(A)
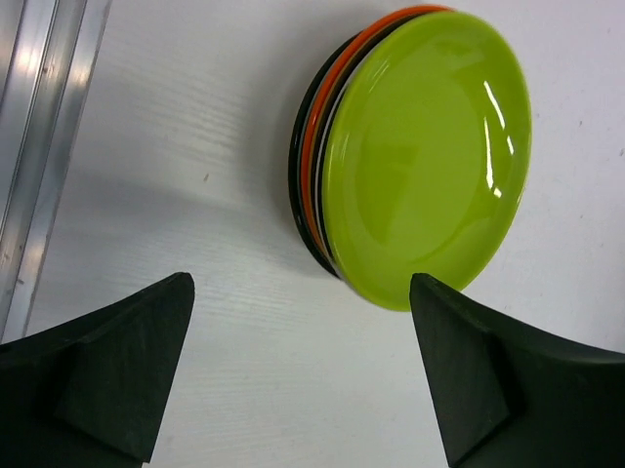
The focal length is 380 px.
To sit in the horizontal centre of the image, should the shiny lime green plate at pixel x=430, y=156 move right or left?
left
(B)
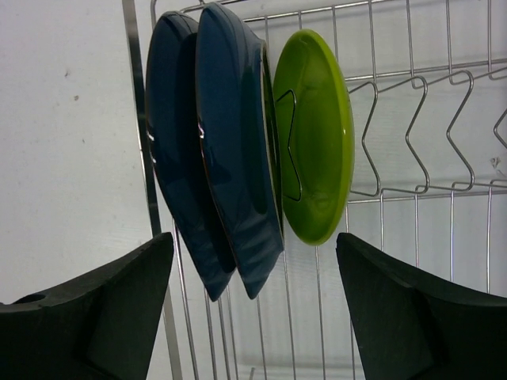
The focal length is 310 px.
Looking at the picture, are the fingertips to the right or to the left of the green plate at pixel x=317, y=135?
left
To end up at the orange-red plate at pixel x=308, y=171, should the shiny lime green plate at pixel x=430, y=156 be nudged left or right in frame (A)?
left
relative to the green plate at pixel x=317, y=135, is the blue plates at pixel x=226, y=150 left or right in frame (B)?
left
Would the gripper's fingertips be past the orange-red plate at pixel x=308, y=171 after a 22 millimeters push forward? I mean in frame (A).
No
